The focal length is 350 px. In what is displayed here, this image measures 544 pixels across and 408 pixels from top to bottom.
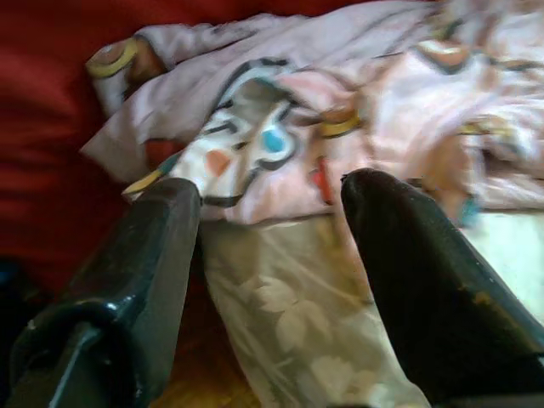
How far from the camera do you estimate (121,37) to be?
42.4 cm

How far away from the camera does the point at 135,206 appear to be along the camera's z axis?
7.4cm

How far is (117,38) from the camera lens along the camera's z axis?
421 mm

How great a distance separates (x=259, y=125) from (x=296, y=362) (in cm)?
24.3

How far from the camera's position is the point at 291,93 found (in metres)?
0.39

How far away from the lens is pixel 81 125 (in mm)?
454

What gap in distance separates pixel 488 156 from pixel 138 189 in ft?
1.21

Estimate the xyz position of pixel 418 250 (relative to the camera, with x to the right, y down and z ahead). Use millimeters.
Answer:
(29, 9, 64)

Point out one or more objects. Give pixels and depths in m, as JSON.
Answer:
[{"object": "leaf-patterned sheet", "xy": [289, 323], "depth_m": 0.318}]

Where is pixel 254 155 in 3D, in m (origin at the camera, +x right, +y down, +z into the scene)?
(-0.013, -0.047, 0.357)

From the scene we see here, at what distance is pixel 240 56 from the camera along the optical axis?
0.44 m

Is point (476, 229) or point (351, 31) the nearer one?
point (476, 229)

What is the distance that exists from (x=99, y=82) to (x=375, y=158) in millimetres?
338

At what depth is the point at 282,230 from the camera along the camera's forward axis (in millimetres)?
351

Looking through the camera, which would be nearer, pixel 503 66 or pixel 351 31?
pixel 503 66

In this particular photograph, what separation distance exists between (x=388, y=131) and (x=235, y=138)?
0.543 feet

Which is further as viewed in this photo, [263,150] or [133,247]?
[263,150]

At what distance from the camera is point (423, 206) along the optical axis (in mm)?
69
